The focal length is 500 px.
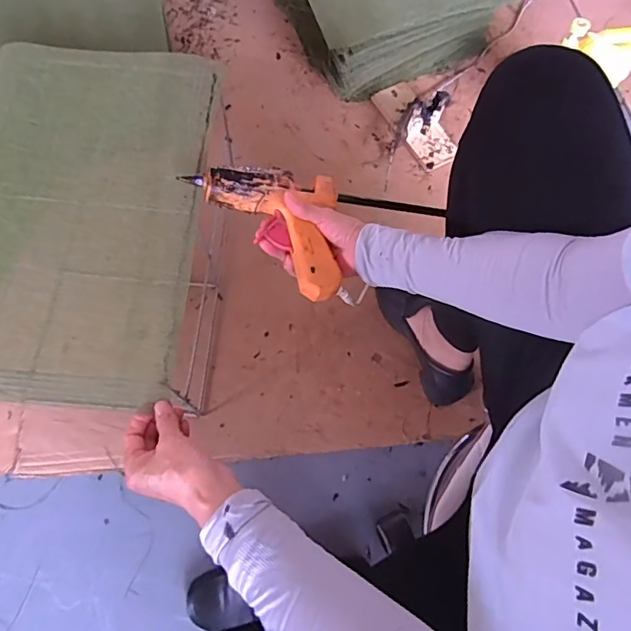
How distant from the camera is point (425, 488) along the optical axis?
2.525 ft

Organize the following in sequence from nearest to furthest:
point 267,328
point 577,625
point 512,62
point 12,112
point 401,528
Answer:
point 577,625 → point 512,62 → point 12,112 → point 401,528 → point 267,328

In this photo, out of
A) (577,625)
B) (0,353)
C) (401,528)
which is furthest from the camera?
(401,528)

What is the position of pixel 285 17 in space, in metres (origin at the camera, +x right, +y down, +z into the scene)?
(-0.064, -0.631, 0.996)

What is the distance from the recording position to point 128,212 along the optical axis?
0.58 metres

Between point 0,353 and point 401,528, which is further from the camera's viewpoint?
point 401,528

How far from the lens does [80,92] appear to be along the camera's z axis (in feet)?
2.04

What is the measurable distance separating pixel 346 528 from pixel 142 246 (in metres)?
0.48

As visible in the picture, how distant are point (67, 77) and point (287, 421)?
57.1cm

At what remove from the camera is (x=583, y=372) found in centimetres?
32.9

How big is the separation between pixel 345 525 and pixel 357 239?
0.42 metres

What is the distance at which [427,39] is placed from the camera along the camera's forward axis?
0.90 meters

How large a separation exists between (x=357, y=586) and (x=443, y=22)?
0.89m

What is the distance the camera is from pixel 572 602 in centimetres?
25.2

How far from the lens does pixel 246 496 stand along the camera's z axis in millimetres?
432

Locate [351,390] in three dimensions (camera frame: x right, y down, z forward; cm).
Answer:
(5.6, 11.1, 80.2)

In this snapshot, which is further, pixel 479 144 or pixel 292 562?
pixel 479 144

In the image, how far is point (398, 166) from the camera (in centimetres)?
91.7

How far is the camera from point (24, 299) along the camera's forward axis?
54.2 centimetres

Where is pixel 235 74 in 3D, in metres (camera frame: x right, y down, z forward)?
(-0.162, -0.488, 0.962)

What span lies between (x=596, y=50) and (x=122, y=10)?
90.9 cm

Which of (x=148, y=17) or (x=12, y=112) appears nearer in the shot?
(x=12, y=112)

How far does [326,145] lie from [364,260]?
0.46m
